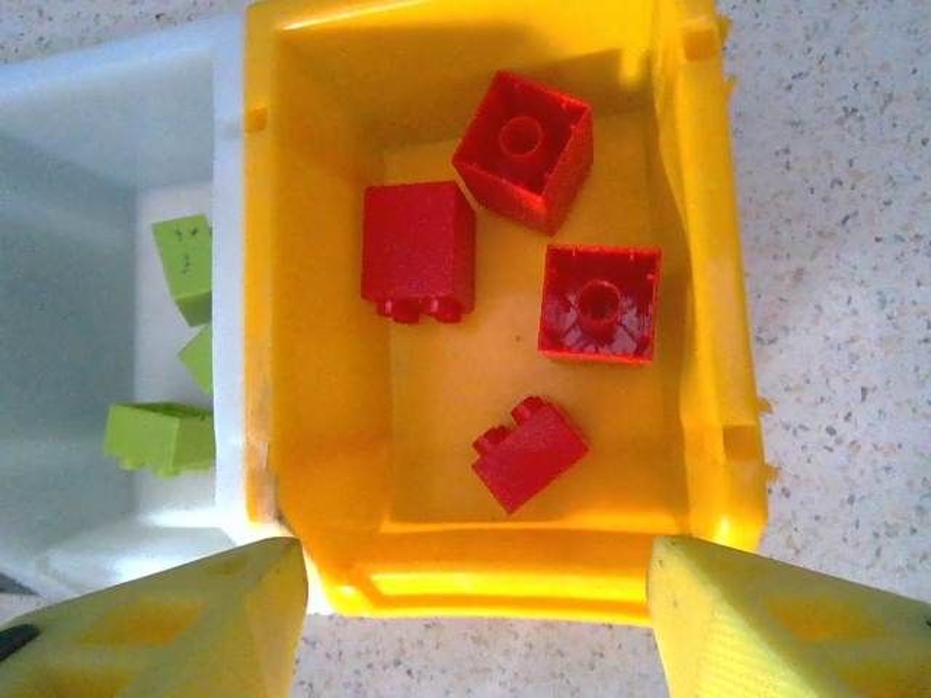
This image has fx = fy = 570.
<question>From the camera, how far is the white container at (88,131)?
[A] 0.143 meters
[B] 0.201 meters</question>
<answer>[B]</answer>
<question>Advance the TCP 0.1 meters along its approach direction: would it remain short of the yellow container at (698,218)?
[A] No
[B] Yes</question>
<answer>[A]</answer>
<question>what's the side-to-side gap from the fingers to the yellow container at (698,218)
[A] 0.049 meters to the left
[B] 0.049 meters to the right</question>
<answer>[B]</answer>
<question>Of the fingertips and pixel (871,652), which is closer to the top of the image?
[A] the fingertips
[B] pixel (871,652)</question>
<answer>[A]</answer>
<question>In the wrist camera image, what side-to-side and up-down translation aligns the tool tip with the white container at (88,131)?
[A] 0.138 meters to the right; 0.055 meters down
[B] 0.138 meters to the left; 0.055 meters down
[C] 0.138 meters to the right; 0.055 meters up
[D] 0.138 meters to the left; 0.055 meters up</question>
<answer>[D]</answer>
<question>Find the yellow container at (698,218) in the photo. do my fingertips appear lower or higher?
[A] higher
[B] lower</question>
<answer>[B]</answer>
